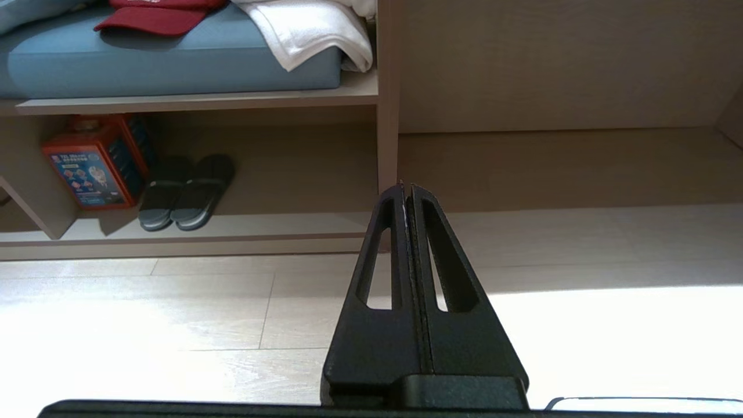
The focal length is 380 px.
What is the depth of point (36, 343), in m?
0.816
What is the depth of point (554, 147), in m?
1.223
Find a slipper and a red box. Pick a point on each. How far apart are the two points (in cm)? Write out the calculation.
Slipper: at (212, 175), depth ≈ 102.6 cm
Red box: at (89, 155), depth ≈ 87.8 cm
Gap in the image plane ≈ 23.1 cm
Depth gap = 102.6 - 87.8 = 14.8 cm
Distance = √(gap in the image plane² + depth gap²) = √(23.1² + 14.8²) = 27.4 cm
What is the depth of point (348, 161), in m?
1.094
